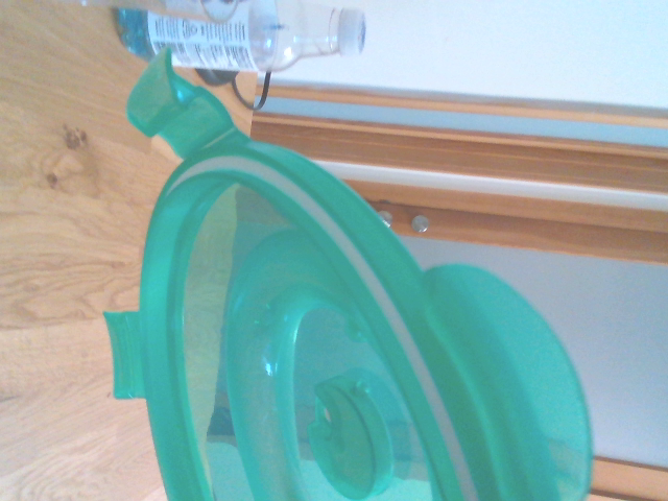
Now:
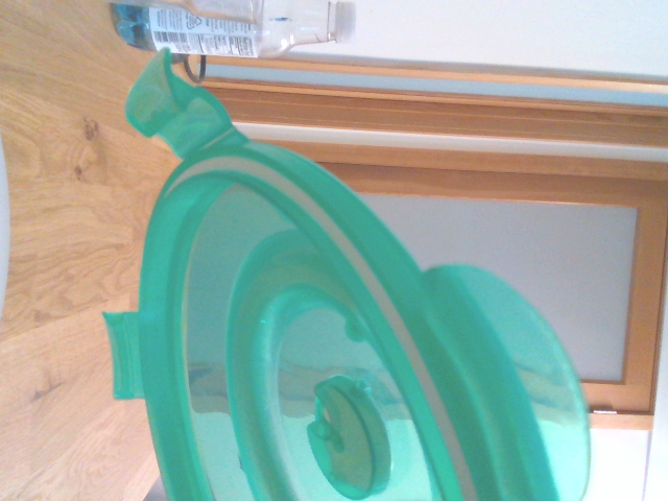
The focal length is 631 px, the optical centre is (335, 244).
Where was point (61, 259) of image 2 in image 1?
[19, 267]
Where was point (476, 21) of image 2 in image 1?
[573, 47]
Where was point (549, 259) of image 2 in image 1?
out of view
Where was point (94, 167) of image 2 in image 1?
[78, 178]
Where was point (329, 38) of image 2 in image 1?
[332, 49]
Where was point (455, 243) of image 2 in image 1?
[580, 299]
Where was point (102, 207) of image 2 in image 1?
[90, 220]
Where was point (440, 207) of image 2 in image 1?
[565, 258]
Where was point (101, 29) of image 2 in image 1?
[97, 39]
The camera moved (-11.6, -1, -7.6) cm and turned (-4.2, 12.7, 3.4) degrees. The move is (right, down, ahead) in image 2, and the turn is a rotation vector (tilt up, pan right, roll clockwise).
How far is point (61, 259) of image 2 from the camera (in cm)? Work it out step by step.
In image 1: (19, 267)
Lens distortion: small
Corrected for the turn = (19, 267) rotated by (4.2, -12.7, -3.4) degrees = (-180, 247)
Shift in x = -180 - 61 = -241 px
Pixels from centre = -180 - 335 = -515 px
Depth = (focal length × move right - pixels from centre × move ahead) / shift = (631 × (-11.6) - (-515) × (-7.6)) / (-241) = (-7319.6 - 3914) / (-241) = -11233.6 / (-241) = 46.6 cm
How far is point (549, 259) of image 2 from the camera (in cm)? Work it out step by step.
In image 1: out of view, so can't triangulate
Depth ≈ 247.9 cm
